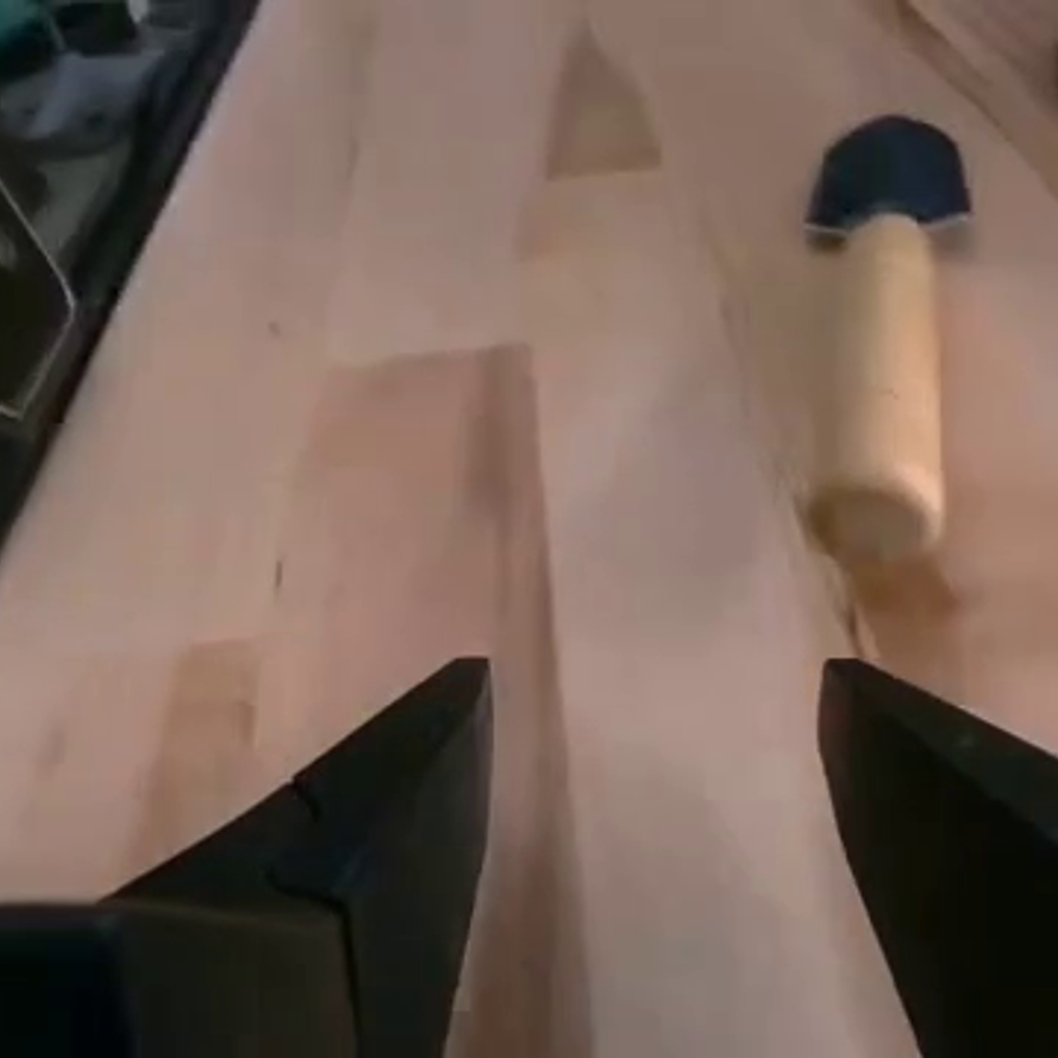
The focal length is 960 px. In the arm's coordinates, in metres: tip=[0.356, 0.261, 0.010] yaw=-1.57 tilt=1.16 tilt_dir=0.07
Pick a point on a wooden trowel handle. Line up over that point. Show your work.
Wooden trowel handle: at (874, 504)
Going straight down, the gripper lands at: (695, 802)
Gap right in the picture: about 0.028 m
Gap up in the picture: about 0.028 m
Picture right, in the arm's axes = (cos(yaw), sin(yaw)) = (cos(-1.57), sin(-1.57)) = (0.001, -1.000)
Picture up, in the arm's axes = (-sin(yaw), cos(yaw)) = (1.000, 0.001)
Move = gap right * picture right + gap up * picture up = 0.028 * (0.001, -1.000) + 0.028 * (1.000, 0.001) = (0.028, -0.028) m
New position = tip + move = (0.356, 0.261) + (0.028, -0.028) = (0.384, 0.233) m
Length of the move = sqrt(0.028^2 + (-0.028)^2) = 0.040 m
Lined up before the move (within 0.02 m)? 0.040 >= 0.02, so no
